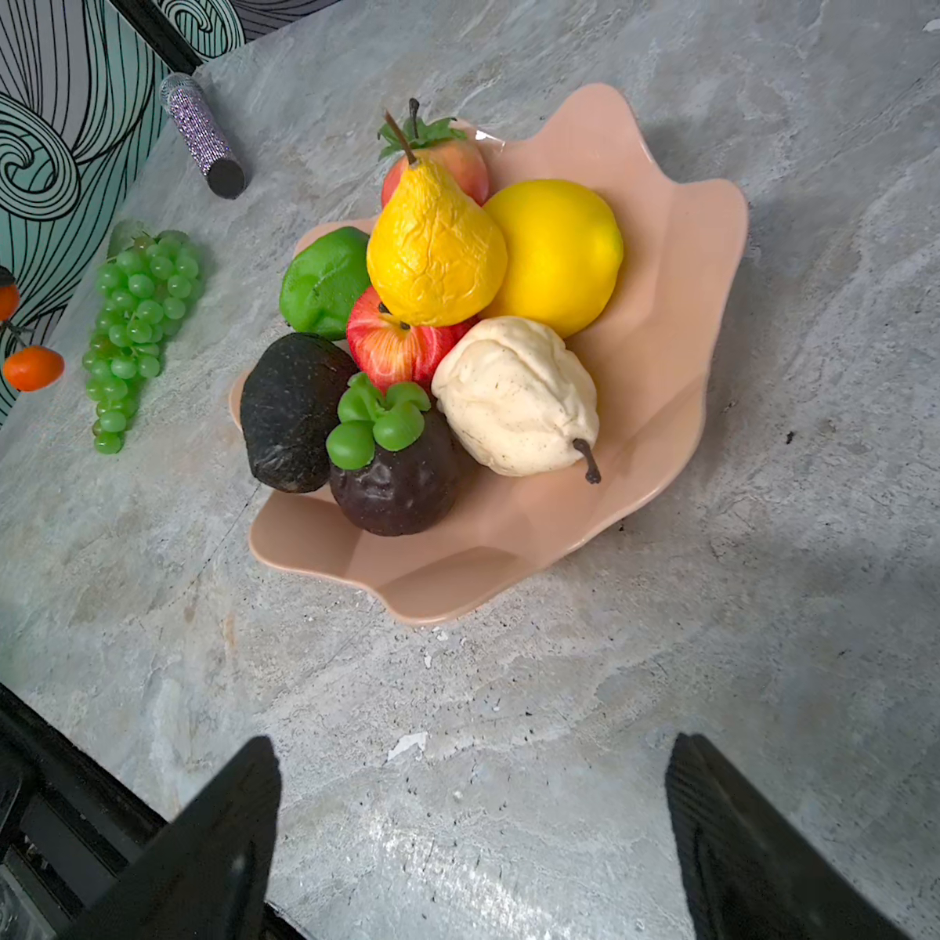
[request] In this shot, which object is closer to the gripper's fingertips, the fruit bowl at <515, 523> or the apple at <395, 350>?
[reply] The fruit bowl.
[request] How far should the fruit bowl at <515, 523> move left/right, up/down and forward/back, in the camera's frame, to reach where the yellow pear at <436, 249> is?
[reply] Left by 3.2 cm, up by 10.1 cm and back by 2.7 cm.
